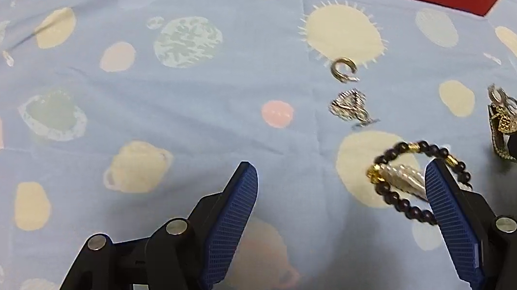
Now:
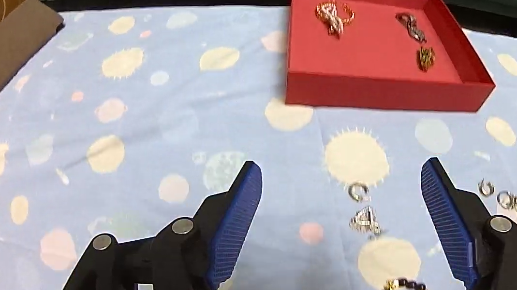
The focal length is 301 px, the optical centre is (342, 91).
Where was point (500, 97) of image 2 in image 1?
[510, 10]
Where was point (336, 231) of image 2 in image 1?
[311, 115]
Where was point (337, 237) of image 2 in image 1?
[311, 122]
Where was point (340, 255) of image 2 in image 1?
[313, 146]
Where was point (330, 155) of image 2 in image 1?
[311, 25]
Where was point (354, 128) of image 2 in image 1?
[344, 3]
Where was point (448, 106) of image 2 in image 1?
[454, 0]
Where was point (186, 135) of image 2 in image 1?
[145, 1]
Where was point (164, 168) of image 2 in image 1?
[113, 35]
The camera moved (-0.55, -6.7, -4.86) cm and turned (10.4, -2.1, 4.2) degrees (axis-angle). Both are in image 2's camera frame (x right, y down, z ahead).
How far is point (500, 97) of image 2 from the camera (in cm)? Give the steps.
Match in image 1: (510, 10)
Lens distortion: too large to triangulate
Depth by eye ≈ 38.8 cm
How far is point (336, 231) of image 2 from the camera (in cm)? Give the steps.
Match in image 1: (311, 115)
Lens distortion: too large to triangulate
Depth by eye ≈ 22.9 cm
